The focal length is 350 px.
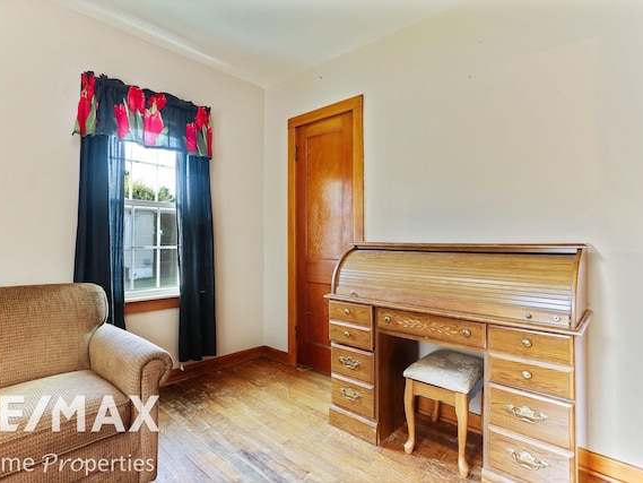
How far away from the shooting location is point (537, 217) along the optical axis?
1933mm

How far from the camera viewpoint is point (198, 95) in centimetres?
291

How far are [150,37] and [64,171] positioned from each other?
3.91ft

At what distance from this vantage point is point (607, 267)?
1743 millimetres

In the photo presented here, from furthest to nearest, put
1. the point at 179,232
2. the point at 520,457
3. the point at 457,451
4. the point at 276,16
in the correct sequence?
the point at 179,232 → the point at 276,16 → the point at 457,451 → the point at 520,457

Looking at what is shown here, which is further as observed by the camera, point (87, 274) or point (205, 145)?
point (205, 145)

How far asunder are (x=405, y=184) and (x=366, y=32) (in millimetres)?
1142

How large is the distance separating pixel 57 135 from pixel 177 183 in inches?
32.6

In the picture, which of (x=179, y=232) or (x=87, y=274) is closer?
(x=87, y=274)

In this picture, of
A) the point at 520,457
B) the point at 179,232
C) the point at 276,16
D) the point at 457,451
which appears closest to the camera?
the point at 520,457

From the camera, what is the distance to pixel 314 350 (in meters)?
3.09

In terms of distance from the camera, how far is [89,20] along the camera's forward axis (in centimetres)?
230

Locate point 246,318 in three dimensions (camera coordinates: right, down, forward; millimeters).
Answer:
(-719, 739, 3305)

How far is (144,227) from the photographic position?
105 inches

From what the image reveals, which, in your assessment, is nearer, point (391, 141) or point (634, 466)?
point (634, 466)

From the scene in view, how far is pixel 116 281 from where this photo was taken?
2.38 meters

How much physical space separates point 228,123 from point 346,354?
2.26m

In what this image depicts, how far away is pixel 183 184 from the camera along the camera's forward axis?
2775mm

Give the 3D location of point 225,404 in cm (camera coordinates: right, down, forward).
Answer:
(-68, 115, 242)

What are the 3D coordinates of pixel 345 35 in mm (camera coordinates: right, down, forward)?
(172, -1506, 2539)

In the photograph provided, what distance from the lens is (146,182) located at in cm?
268

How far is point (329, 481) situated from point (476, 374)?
0.92 meters

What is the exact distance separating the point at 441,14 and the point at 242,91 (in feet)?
5.93
